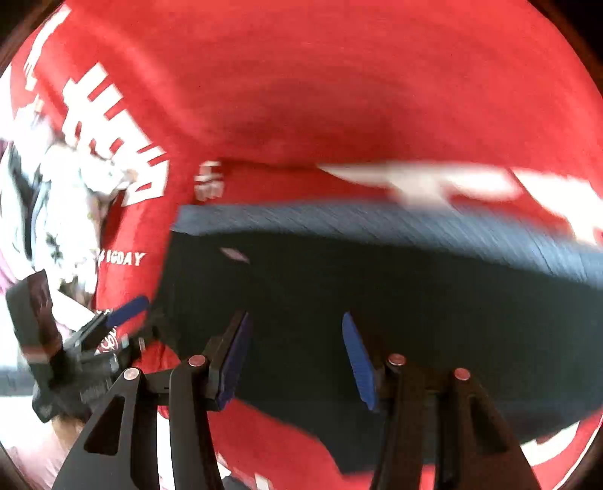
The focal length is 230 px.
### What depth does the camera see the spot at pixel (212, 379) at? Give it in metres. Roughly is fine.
0.07

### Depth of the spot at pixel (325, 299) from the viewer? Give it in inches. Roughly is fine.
7

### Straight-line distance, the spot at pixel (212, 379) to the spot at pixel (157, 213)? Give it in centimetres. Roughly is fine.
34

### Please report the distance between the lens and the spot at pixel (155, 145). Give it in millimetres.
306

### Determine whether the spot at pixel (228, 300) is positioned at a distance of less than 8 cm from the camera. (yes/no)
no

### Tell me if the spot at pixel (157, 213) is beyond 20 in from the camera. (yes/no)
no

